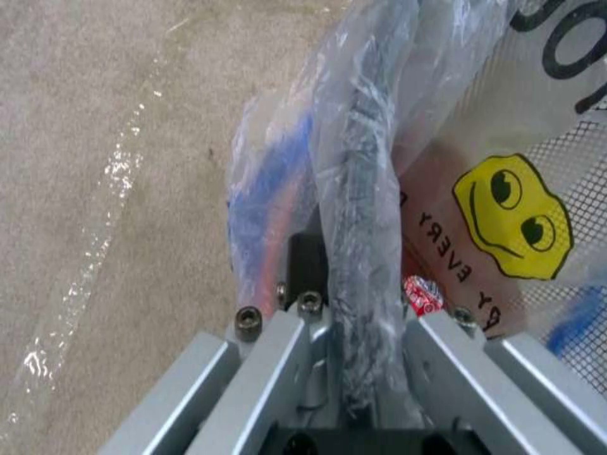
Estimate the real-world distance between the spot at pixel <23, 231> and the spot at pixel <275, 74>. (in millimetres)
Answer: 389 mm
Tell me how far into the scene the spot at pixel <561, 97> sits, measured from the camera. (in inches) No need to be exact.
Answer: 6 in
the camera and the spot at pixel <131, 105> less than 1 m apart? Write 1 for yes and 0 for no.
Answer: 1
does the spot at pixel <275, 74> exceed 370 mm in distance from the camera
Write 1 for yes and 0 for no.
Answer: 1
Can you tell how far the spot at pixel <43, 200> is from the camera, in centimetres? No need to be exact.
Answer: 39 cm
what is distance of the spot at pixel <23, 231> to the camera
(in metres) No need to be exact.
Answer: 0.38 m
